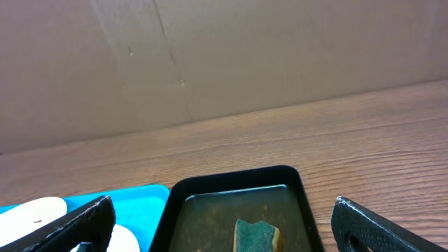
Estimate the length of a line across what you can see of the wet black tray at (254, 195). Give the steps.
True size: about 18.9 cm
Edge pixels: (164, 209), (309, 208)
Size in the image = sqrt((309 - 164)^2 + (209 - 208)^2) = 145 px
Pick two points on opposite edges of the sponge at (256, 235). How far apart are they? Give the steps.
True size: about 5.2 cm
Edge pixels: (234, 235), (281, 235)
Size in the image = 281 - 234 = 47 px
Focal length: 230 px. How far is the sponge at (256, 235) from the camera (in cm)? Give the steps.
Depth = focal length * true size / size in the image = 230 * 5.2 / 47 = 25.4 cm
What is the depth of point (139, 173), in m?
0.477
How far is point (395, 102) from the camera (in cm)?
50.3
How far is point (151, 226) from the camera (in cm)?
33.8
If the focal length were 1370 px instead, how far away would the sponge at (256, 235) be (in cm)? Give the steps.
Depth = focal length * true size / size in the image = 1370 * 5.2 / 47 = 151.6 cm
